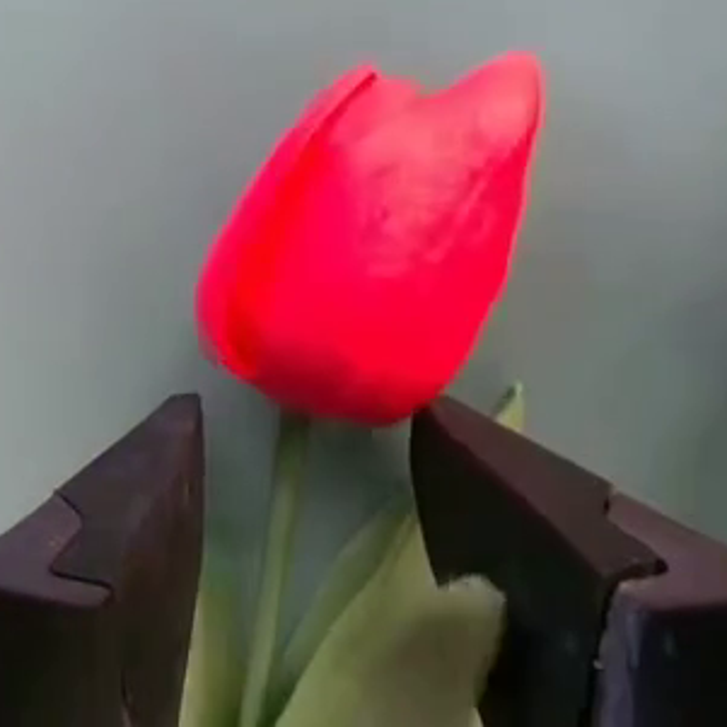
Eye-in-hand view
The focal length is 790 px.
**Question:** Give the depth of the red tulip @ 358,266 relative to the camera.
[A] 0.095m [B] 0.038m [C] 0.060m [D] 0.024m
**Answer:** [A]

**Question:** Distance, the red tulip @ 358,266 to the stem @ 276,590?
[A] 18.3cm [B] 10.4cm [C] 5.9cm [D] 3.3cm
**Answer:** [C]

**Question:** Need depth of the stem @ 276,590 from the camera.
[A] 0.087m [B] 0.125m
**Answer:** [B]

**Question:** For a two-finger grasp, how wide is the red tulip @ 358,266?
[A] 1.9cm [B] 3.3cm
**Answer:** [B]

